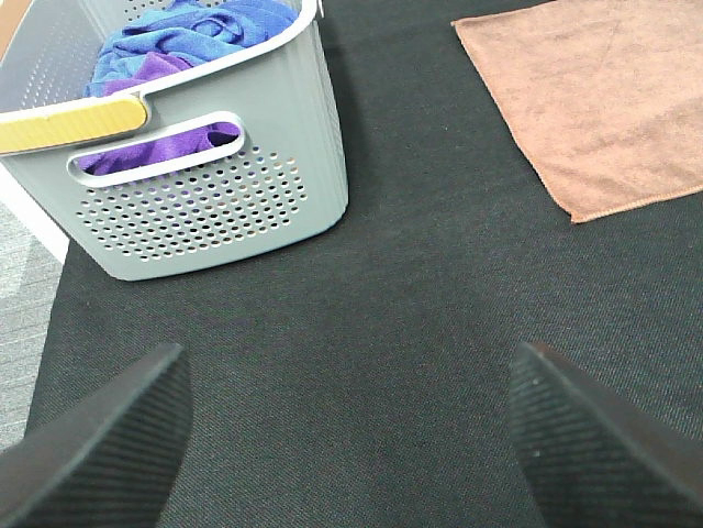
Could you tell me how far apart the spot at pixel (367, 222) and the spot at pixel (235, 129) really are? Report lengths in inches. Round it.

6 inches

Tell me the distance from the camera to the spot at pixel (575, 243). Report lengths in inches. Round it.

Looks like 17 inches.

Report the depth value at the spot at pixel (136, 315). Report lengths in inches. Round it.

Roughly 18 inches from the viewpoint.

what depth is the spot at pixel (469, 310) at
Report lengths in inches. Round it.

About 16 inches from the camera.

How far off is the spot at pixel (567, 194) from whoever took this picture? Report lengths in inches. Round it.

Approximately 18 inches.

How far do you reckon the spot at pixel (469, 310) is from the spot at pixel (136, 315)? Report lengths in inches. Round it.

The distance is about 11 inches.

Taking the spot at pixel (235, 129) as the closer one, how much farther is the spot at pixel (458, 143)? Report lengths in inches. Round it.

6 inches.

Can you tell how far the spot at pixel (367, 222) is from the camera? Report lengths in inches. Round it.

Depth: 19 inches.

